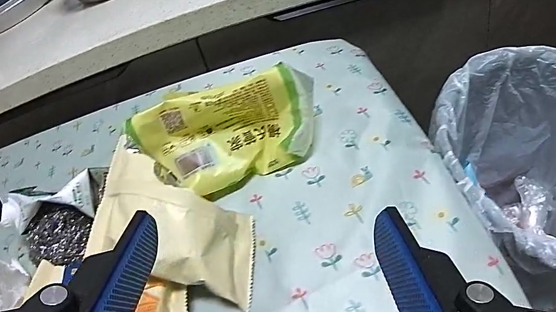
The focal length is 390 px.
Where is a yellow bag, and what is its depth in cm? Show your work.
Position in the image: (212, 138)
Endpoints: (214, 88), (241, 183)
Apparent span = sqrt((241 - 214)^2 + (183 - 88)^2) = 99 px
True span ≈ 8.3 cm
Depth = focal length * true span / apparent span = 390 * 8.3 / 99 = 32.7 cm
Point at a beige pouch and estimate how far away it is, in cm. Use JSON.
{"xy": [206, 242], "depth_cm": 24.8}
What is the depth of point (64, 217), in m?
0.304
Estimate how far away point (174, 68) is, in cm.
55.5
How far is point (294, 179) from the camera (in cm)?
32.9
